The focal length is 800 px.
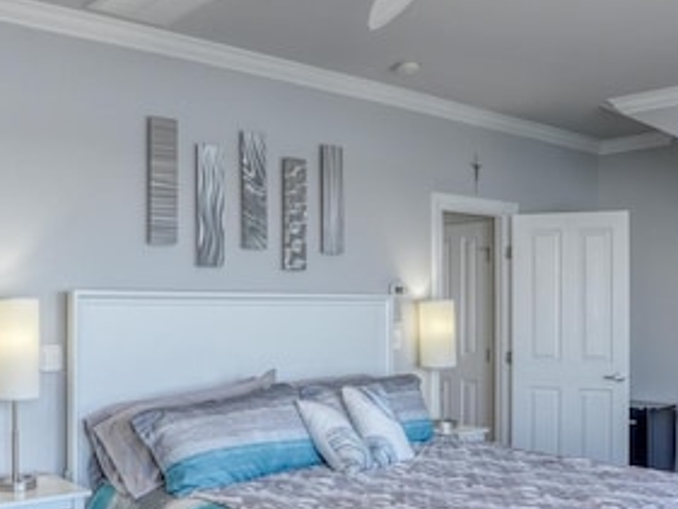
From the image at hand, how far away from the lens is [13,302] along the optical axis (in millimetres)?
2917

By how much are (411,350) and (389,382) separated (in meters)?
0.80

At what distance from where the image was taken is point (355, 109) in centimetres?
473

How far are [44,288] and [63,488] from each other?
2.83 ft

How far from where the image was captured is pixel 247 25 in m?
3.70

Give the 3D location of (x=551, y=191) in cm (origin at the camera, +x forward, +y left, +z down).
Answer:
(611, -148, -43)

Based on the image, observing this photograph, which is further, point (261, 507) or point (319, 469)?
point (319, 469)

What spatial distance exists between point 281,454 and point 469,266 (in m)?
3.49

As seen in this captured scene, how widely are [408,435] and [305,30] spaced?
199cm

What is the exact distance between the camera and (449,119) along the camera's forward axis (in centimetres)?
531

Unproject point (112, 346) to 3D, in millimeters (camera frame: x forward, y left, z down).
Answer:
(3441, 1011, 409)

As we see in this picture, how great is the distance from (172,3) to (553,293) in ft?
10.9

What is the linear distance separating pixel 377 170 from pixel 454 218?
6.06 feet

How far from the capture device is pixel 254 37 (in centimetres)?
387

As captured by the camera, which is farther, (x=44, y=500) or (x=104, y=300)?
(x=104, y=300)

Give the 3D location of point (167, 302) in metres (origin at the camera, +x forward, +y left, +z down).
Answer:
(3.66, 0.80, 0.23)

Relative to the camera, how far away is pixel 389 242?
4.87 m

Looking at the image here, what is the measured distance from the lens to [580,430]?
546 centimetres

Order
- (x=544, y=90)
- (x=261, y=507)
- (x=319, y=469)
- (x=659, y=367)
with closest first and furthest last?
(x=261, y=507), (x=319, y=469), (x=544, y=90), (x=659, y=367)

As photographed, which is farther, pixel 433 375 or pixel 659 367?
pixel 659 367

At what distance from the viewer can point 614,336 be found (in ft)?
17.9

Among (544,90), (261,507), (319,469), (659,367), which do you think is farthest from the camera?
(659,367)

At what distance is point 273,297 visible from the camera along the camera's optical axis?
411 cm
